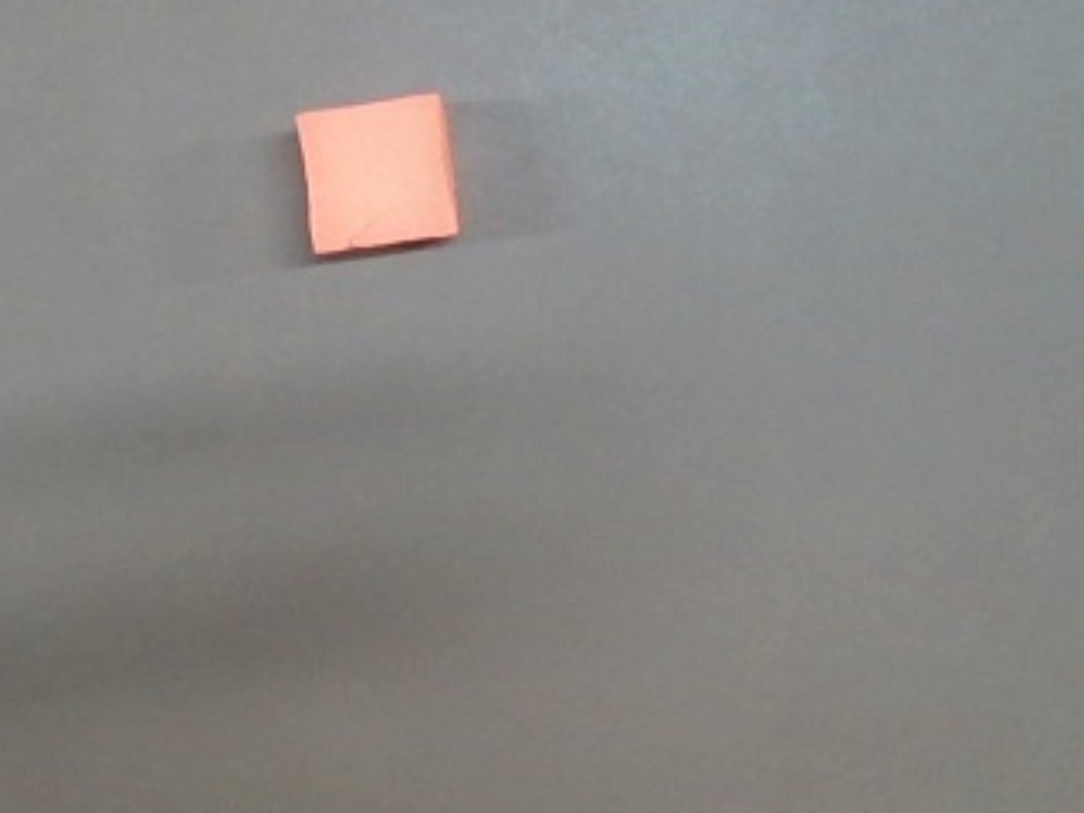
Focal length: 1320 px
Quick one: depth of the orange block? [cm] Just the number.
56.1

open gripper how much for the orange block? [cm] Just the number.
6.1

